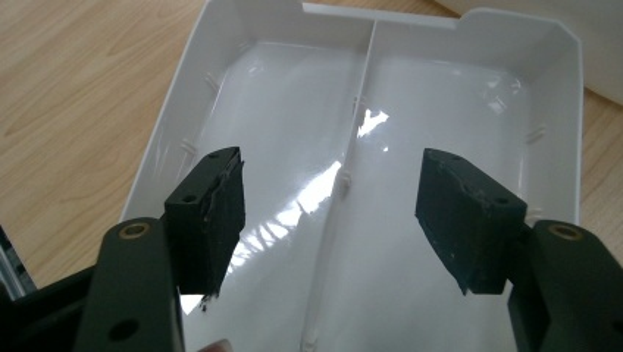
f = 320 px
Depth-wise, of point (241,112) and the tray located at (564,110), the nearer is the tray located at (564,110).
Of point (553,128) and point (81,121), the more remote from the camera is point (81,121).
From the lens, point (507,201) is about 7.4 cm away.
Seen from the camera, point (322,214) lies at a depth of 15.7 cm.
